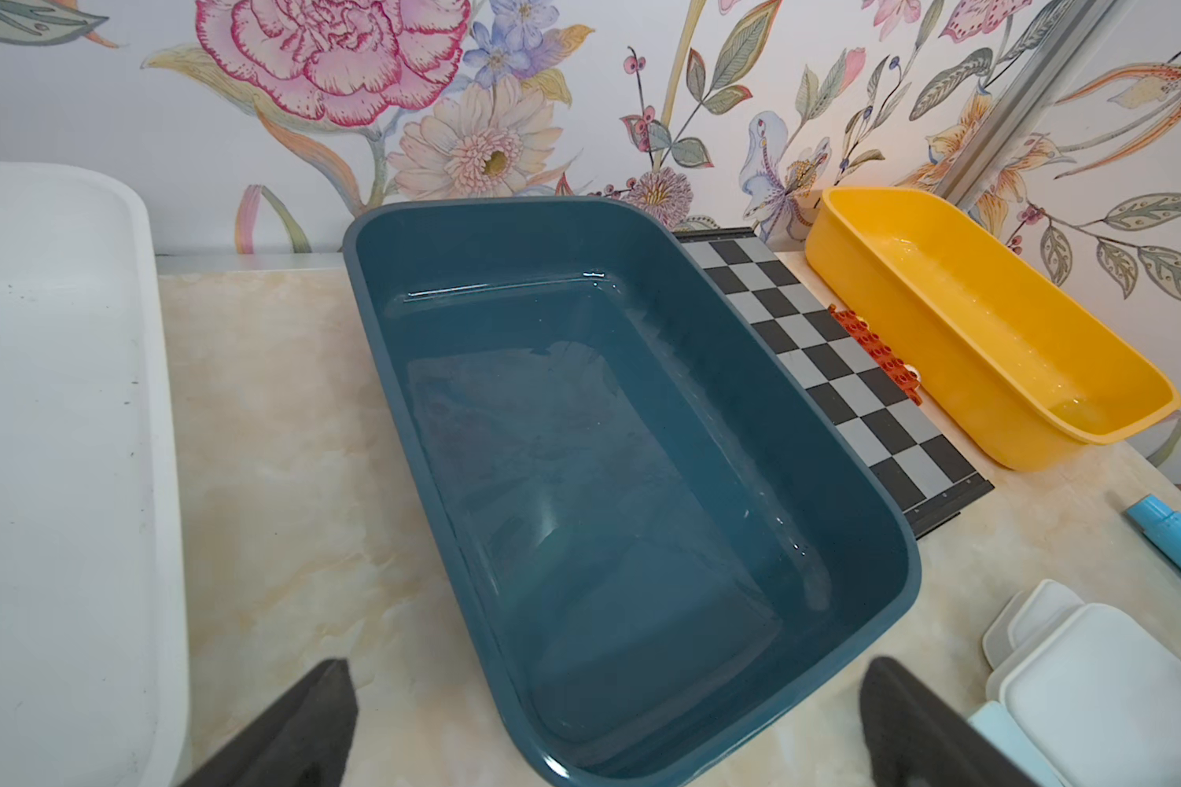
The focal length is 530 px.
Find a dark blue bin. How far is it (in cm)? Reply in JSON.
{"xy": [677, 548], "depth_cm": 32.8}
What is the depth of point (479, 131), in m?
0.424
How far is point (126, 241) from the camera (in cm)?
30.4
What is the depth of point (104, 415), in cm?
28.5
